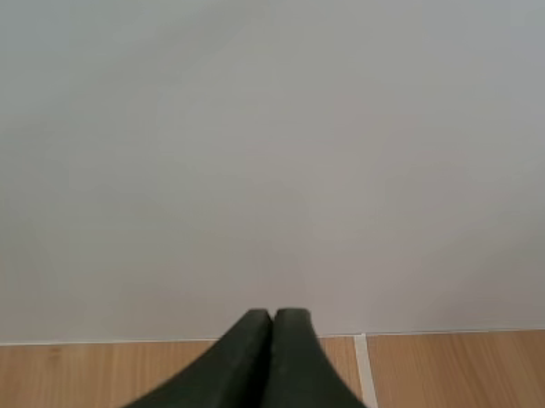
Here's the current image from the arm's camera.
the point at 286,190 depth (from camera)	36.8 centimetres
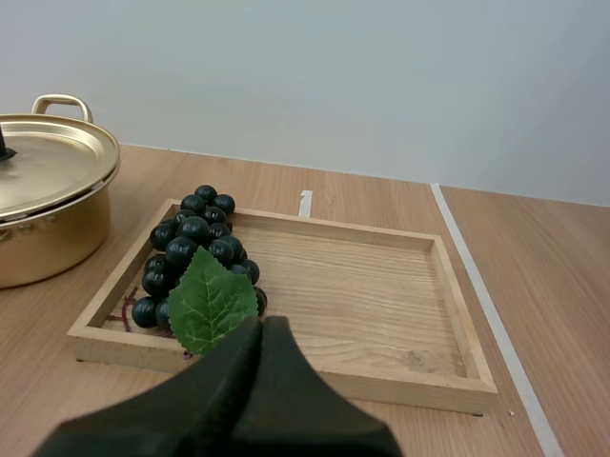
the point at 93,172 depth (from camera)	27.8 centimetres
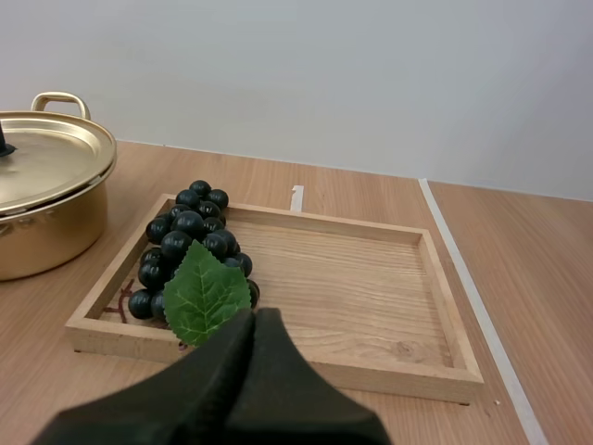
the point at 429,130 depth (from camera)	44.8 centimetres
